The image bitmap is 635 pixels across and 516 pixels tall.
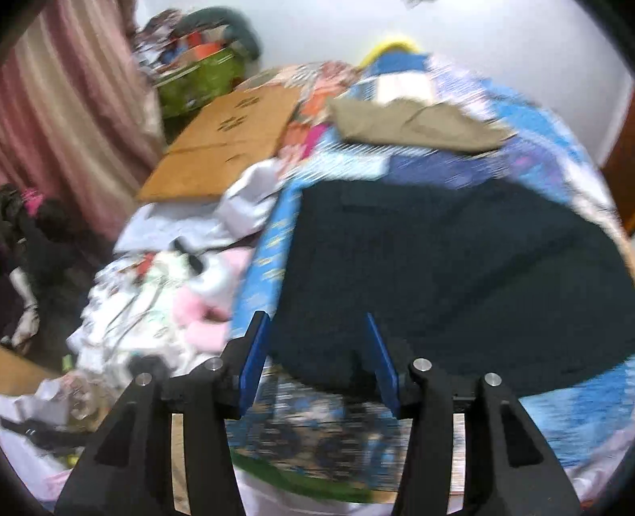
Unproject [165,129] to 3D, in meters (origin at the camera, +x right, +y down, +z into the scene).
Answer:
(-1.033, -0.875, 1.277)

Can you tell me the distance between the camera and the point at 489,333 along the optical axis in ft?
0.473

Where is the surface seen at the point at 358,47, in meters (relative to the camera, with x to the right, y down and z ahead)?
(0.252, -1.295, 1.087)

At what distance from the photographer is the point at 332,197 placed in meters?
0.226

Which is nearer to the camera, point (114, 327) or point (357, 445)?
point (357, 445)

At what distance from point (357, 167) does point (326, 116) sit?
0.901 ft

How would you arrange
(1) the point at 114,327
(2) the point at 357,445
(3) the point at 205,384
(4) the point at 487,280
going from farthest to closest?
(1) the point at 114,327, (4) the point at 487,280, (2) the point at 357,445, (3) the point at 205,384

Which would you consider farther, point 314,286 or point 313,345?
point 314,286

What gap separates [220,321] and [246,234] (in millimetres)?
156

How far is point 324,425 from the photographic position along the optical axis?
15.2 centimetres

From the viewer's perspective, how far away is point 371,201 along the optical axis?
0.728 ft

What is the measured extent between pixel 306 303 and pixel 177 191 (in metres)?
0.430

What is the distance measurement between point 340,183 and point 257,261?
112 millimetres

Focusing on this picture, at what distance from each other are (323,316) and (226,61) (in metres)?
1.610

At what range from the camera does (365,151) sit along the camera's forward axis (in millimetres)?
381

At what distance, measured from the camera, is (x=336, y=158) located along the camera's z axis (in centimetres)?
37.8

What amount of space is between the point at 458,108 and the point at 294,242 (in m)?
0.509

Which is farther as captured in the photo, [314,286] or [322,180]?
[322,180]

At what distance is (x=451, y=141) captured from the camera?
14.32 inches

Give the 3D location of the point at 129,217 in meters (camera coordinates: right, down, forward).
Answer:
(-1.062, -0.225, 1.084)

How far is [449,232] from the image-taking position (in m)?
0.214

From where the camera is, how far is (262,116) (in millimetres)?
564

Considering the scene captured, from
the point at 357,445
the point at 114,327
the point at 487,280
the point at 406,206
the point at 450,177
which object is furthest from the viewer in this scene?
the point at 114,327
